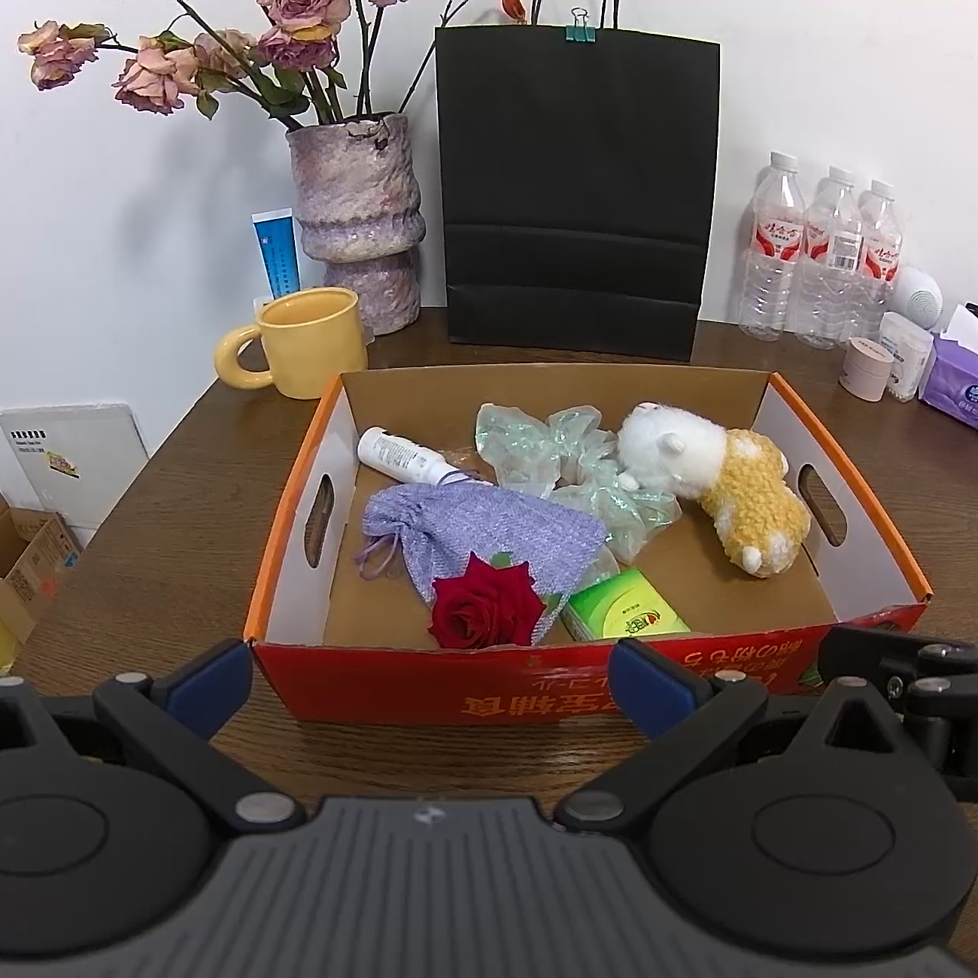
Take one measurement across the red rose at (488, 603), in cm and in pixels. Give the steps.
Actual size ≈ 5.3 cm
Edges: (435, 598), (545, 609)
Size in pixels = √((545 - 435)² + (609 - 598)²) = 111 px
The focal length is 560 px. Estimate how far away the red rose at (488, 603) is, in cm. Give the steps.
Depth = focal length · actual size / size in pixels = 560 · 5.3 / 111 = 26.7 cm
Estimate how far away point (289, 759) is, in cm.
25.3
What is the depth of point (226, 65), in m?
0.37
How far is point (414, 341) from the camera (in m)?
0.58
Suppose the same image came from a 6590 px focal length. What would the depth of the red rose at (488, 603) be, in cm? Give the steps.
Depth = focal length · actual size / size in pixels = 6590 · 5.3 / 111 = 314.7 cm
